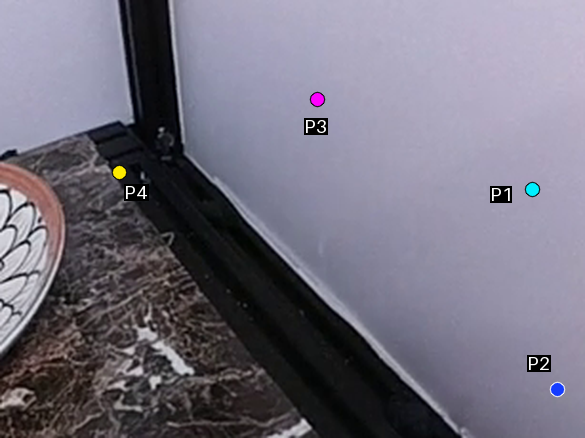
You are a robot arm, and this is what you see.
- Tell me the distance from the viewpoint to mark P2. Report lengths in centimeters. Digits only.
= 22.6
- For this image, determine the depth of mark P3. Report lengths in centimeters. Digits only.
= 31.2
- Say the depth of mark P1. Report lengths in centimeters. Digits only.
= 21.4
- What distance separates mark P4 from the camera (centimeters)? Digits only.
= 42.6
